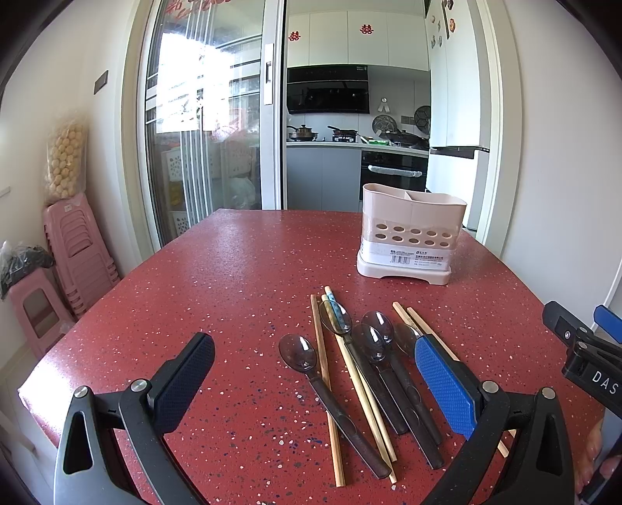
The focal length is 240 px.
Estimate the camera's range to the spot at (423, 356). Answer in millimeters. 98 millimeters
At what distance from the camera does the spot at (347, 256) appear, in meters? 0.438 meters
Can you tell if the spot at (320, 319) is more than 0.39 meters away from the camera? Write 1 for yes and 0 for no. 0
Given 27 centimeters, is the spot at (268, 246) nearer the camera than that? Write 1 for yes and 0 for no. 0
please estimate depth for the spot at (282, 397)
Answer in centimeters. 18.8 centimeters
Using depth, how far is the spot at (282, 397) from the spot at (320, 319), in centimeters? 11.1 centimeters
